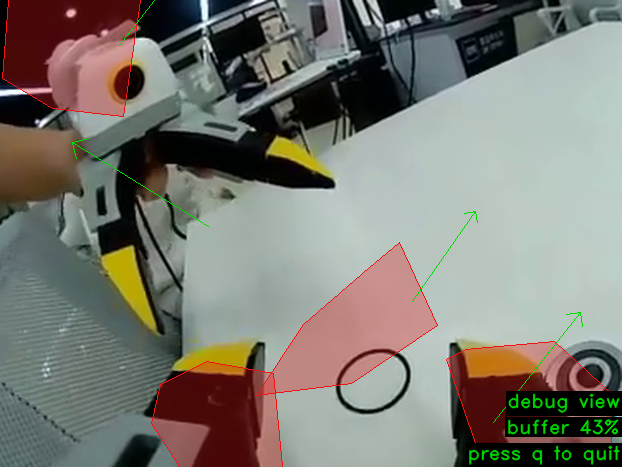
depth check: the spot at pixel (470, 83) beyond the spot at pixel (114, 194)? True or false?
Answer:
True.
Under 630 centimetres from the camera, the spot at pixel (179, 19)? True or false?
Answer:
True.
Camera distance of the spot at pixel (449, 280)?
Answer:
21.9 centimetres.
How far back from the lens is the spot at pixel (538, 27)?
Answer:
160.2 centimetres.
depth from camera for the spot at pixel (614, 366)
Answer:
9.9 centimetres.
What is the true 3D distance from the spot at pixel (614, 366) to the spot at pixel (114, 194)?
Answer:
27.0 centimetres.
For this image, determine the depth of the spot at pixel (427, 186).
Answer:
33.1 centimetres.
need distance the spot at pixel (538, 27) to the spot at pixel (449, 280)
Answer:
234.4 centimetres.
